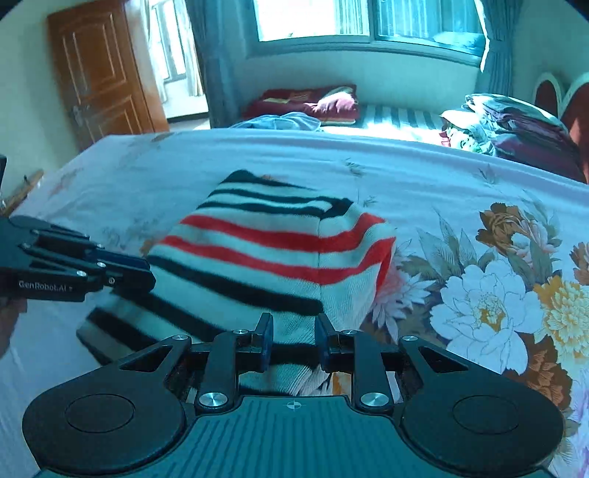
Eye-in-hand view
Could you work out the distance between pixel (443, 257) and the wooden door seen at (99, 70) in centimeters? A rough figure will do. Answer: 263 cm
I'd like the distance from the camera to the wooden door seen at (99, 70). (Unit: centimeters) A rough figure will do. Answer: 145 cm
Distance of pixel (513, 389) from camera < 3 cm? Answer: Nope
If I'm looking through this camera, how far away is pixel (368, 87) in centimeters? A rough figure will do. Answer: 151 cm
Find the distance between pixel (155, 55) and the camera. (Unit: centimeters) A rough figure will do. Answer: 294 cm
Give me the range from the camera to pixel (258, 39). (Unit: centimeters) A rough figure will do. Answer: 152 cm
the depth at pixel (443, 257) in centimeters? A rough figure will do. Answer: 27 cm
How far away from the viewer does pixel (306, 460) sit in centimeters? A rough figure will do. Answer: 4 cm
